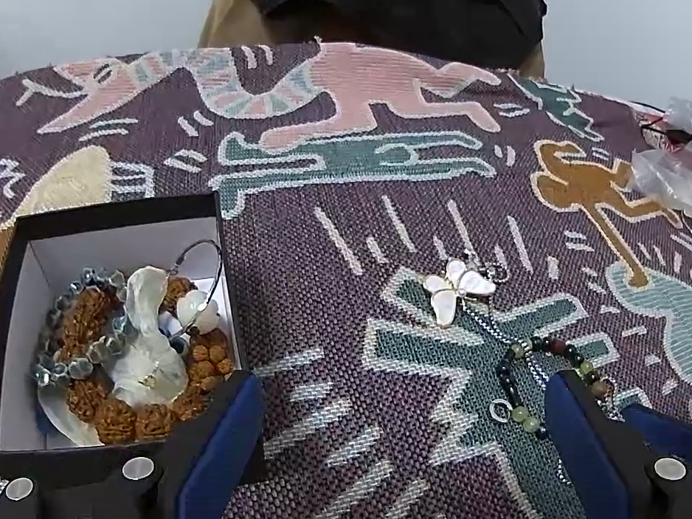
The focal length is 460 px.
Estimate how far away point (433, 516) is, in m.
0.17
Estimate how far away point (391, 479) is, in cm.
18.1
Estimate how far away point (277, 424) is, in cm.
18.7
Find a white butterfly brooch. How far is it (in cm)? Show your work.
Location: (465, 282)
Opposite edges: (430, 305), (479, 271)
Size in pixels = sqrt((479 - 430)**2 + (305 - 271)**2) = 60 px
True size ~ 3.5 cm
Depth = focal length * true size / size in pixels = 460 * 3.5 / 60 = 26.8 cm
